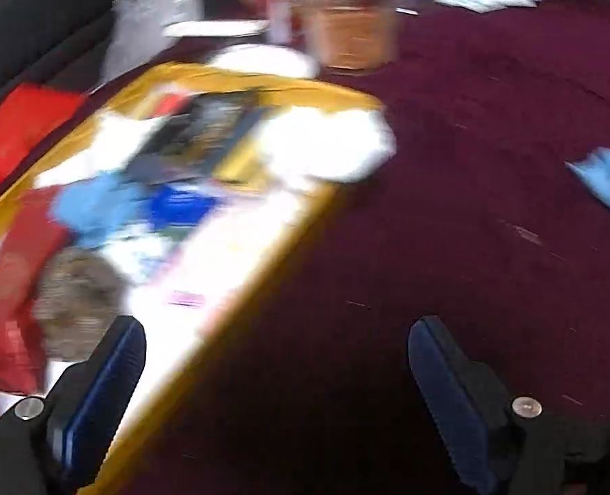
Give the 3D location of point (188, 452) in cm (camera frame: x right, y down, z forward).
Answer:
(-5.5, 10.1, 18.2)

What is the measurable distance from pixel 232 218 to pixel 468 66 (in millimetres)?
275

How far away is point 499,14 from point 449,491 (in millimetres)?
500

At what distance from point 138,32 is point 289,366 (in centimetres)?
90.5

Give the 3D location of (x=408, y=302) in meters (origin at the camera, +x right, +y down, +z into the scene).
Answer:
(0.055, 0.030, 0.218)

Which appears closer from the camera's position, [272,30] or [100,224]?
[100,224]

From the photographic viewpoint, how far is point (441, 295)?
0.712 ft

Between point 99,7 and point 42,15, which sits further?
point 99,7

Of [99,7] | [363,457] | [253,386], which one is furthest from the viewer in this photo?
[99,7]

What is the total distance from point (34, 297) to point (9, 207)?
10.9 cm

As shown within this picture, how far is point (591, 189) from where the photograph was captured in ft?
0.775

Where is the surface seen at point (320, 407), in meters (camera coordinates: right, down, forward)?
(0.008, 0.076, 0.190)

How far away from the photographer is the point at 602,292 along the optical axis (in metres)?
0.196

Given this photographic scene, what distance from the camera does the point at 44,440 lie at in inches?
2.52

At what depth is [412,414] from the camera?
7.12 inches

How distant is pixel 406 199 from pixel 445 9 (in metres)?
0.334

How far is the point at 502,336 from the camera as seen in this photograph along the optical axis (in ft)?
0.642

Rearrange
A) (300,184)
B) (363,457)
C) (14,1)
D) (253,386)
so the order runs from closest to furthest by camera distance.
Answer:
1. (363,457)
2. (253,386)
3. (300,184)
4. (14,1)

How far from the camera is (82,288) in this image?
199 mm

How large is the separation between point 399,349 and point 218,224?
0.121 meters

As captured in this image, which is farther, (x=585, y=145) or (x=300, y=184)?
(x=585, y=145)

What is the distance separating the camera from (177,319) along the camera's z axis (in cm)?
20.4

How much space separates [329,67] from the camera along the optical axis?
0.369m
